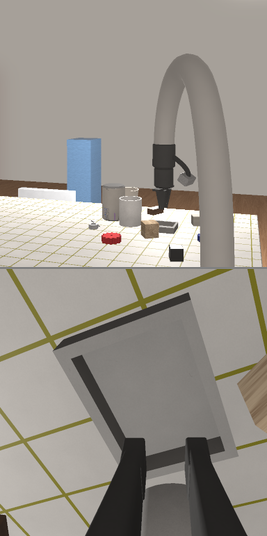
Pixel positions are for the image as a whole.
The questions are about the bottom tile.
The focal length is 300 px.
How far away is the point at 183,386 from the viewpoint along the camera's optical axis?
161 millimetres

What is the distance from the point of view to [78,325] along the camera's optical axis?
153 millimetres

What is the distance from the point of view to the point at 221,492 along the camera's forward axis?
71mm

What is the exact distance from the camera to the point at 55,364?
165mm

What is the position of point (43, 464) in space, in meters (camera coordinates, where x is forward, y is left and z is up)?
(0.204, 0.060, -0.041)

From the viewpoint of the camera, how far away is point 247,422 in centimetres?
17.2

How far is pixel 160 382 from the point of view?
0.528 feet

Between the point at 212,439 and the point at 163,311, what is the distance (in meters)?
0.085

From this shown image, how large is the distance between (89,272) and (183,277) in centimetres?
4.4

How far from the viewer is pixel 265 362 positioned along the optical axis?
146mm

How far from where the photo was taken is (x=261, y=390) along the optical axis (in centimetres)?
13.6

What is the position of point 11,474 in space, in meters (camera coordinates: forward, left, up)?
(0.212, 0.083, -0.049)

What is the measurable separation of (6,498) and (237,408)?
0.176 metres

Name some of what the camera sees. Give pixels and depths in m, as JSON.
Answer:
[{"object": "tray", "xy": [150, 384], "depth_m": 0.162}]
